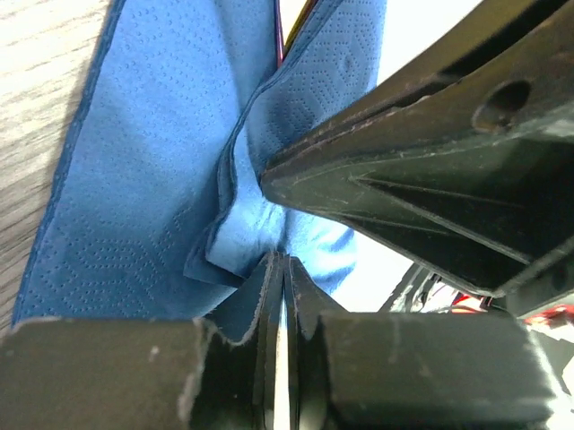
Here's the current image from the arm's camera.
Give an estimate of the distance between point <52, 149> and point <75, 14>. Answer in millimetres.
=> 26
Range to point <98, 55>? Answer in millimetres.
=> 71
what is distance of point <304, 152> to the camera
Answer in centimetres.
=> 10.5
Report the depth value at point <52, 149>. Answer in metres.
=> 0.072
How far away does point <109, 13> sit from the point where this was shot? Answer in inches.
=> 2.8
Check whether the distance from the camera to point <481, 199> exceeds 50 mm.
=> yes
